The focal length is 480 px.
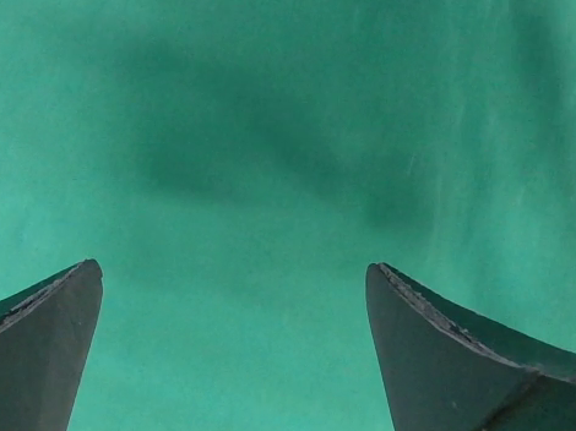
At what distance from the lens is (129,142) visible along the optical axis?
15.8 cm

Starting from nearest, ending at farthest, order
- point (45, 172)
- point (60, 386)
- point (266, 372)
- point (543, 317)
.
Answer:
point (60, 386)
point (45, 172)
point (543, 317)
point (266, 372)

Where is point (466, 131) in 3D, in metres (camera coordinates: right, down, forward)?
(0.055, -0.026, 0.153)

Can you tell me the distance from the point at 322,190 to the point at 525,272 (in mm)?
84

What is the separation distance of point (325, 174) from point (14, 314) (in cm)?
10.3

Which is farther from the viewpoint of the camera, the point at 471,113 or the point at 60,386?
the point at 471,113

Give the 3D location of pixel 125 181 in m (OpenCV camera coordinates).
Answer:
(-0.058, -0.012, 0.167)

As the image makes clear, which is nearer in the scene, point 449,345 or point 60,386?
point 449,345

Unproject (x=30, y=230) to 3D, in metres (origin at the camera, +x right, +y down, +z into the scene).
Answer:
(-0.101, 0.006, 0.182)

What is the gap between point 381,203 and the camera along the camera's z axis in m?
0.17

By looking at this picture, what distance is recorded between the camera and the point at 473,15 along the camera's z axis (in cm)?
13.3

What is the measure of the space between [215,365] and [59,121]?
0.428ft

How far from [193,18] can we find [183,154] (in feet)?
0.15

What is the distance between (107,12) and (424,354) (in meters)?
0.12

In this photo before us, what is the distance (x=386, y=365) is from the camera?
13.1 cm

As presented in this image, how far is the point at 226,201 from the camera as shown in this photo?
0.17 metres

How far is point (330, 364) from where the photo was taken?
0.724ft

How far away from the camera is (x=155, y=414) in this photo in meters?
0.25

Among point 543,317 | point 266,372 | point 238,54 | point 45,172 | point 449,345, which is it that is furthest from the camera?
point 266,372

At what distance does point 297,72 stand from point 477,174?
68 mm

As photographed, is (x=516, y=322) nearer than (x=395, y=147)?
No

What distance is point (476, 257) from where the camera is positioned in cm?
18.2

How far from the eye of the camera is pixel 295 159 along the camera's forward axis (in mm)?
160
